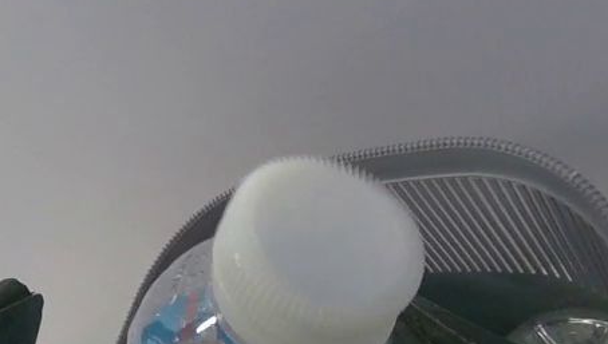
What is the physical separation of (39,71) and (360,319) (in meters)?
0.330

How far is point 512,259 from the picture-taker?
0.957 feet

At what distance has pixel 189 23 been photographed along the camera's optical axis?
336mm

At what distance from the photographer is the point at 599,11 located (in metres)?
0.348

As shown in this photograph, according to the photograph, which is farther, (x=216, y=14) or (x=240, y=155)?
(x=240, y=155)

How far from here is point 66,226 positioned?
47.4 centimetres

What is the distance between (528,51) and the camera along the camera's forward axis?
1.196 feet

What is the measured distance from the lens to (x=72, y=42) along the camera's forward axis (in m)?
0.340

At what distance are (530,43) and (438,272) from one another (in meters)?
0.143

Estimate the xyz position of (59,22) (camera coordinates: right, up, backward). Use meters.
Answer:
(-0.144, 0.089, -0.329)

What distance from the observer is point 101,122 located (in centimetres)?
38.8

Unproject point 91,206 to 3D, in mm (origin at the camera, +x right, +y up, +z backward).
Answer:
(-174, -28, -454)

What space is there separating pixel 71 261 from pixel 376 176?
35.2 centimetres

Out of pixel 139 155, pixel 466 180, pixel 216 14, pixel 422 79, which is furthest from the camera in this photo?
pixel 139 155

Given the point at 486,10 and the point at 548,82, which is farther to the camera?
the point at 548,82

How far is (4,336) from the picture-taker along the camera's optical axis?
0.378ft

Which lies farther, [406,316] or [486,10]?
[486,10]

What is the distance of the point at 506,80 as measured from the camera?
0.378 metres

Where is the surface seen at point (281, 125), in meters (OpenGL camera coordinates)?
(-0.016, 0.031, -0.397)

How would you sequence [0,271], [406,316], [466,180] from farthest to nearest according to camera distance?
[0,271], [466,180], [406,316]

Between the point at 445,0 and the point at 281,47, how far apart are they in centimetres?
9.2

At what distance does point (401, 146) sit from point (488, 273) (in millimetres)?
93

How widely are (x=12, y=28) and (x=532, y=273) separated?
0.316m
